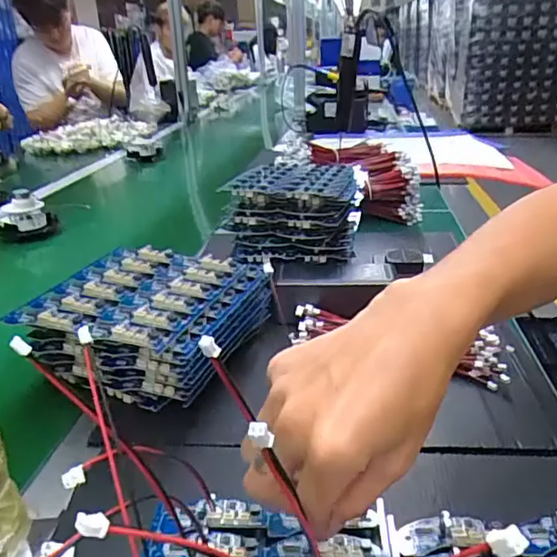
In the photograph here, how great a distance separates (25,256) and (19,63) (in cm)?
162.9

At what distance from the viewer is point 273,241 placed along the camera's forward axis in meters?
0.624

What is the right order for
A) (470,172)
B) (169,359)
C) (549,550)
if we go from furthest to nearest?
1. (470,172)
2. (169,359)
3. (549,550)

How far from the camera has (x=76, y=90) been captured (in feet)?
7.099

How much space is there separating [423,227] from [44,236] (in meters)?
0.601

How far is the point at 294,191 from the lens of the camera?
60.9 cm

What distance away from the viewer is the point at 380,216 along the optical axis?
87.9 centimetres

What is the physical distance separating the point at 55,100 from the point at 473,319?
7.829ft

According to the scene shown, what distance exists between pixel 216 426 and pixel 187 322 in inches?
3.34

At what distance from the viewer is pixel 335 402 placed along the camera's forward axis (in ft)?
0.834

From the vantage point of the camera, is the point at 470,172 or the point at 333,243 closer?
the point at 333,243

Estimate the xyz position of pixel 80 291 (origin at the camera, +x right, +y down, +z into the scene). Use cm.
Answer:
(-16.0, 1.0, 45.5)

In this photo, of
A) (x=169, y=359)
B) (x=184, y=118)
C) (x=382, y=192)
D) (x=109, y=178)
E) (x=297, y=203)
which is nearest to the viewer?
(x=169, y=359)

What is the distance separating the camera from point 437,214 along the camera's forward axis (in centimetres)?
91.7

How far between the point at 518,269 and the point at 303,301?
0.899ft

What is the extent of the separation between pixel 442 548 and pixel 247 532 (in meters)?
0.112

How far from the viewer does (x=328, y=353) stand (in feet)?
0.920

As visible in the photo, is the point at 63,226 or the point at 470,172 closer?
the point at 63,226

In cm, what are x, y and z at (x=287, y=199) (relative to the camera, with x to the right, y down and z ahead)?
(1.0, -8.7, 61.0)

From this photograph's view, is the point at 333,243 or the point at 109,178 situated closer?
the point at 333,243

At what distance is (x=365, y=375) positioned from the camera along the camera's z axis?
10.34 inches

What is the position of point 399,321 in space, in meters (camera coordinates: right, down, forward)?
(0.061, 0.022, 0.279)

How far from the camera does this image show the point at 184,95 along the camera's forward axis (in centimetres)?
207.4
